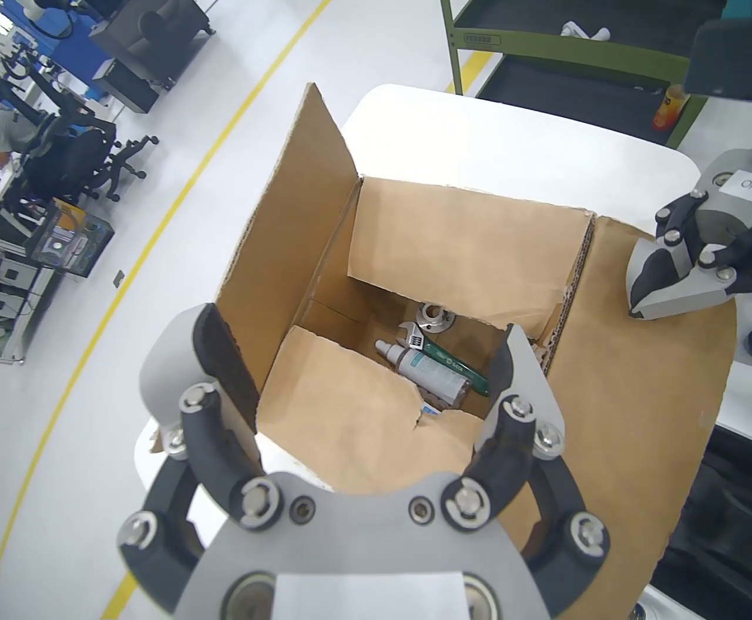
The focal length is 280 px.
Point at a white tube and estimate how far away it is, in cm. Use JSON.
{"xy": [425, 374], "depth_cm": 36.1}
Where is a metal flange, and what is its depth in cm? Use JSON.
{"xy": [435, 316], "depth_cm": 39.8}
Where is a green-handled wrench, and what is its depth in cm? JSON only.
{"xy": [455, 361], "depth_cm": 37.3}
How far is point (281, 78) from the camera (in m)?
1.801
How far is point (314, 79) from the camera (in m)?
1.668
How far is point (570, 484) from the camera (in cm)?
7.3
